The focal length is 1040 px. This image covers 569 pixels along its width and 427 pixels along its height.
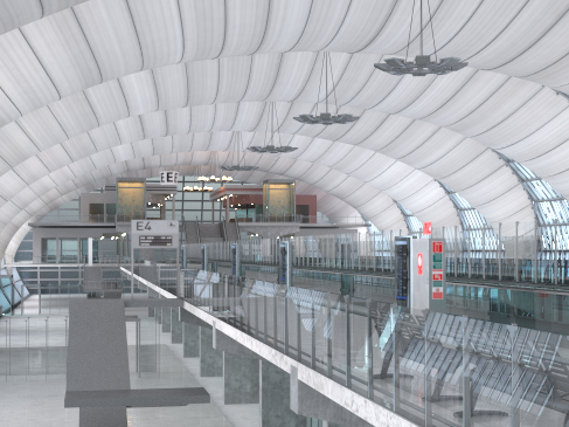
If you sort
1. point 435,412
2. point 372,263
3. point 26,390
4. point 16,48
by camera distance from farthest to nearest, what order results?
point 26,390 > point 16,48 > point 372,263 > point 435,412

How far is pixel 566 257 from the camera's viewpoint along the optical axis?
795 inches

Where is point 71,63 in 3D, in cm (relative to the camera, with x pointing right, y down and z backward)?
(-951, -668, -4689)

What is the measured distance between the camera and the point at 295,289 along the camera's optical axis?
49.2 feet

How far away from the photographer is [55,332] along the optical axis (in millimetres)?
52712

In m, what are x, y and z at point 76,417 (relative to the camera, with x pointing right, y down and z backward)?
(-8.21, 8.04, -40.95)

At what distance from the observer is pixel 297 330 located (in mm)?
14818

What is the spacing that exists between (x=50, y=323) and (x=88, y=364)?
81.9ft

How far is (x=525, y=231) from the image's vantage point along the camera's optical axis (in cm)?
2212

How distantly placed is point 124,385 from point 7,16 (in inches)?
460

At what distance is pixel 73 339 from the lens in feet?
98.3

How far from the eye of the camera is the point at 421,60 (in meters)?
42.4

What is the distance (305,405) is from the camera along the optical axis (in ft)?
48.8

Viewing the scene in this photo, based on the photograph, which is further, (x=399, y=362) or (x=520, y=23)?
(x=520, y=23)

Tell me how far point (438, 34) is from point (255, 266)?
14.5 metres

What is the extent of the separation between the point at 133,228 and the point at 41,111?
31.3 m

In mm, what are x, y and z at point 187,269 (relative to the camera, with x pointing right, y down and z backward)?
(-2960, 1721, -31738)

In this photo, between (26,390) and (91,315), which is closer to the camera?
(91,315)

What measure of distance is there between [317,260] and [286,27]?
41.5ft

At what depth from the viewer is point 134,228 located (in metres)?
34.3

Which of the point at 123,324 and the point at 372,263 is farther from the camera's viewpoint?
the point at 372,263

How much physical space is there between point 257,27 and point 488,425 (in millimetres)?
42372

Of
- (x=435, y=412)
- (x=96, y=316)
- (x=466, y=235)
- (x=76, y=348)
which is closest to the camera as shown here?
(x=435, y=412)
